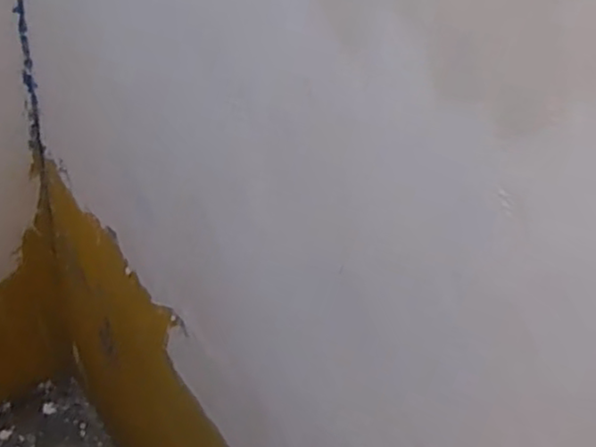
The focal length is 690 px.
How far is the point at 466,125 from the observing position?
478 mm

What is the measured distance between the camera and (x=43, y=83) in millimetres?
1086

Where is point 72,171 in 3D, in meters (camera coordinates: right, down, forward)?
(-0.381, -0.088, 1.114)

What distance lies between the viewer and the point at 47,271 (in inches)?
53.82

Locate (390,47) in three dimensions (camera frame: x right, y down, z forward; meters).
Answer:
(0.057, -0.119, 0.504)

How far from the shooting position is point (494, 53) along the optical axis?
1.452ft

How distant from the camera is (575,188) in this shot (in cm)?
44.5

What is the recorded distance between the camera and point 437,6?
461 millimetres

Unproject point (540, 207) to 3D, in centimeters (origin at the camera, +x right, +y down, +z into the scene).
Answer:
(14.1, -0.8, 46.5)

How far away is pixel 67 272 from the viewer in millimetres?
1375

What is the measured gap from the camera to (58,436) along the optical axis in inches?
60.28

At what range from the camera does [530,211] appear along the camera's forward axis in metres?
0.470
